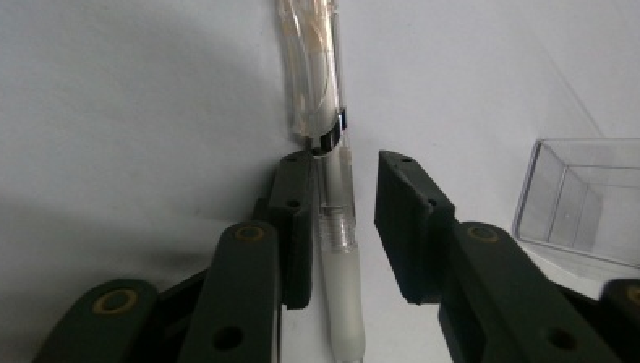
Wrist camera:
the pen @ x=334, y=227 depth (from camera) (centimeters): 10
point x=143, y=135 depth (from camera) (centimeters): 8
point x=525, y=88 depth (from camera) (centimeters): 19
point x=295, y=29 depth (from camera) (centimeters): 10
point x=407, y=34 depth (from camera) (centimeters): 13
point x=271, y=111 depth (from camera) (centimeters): 10
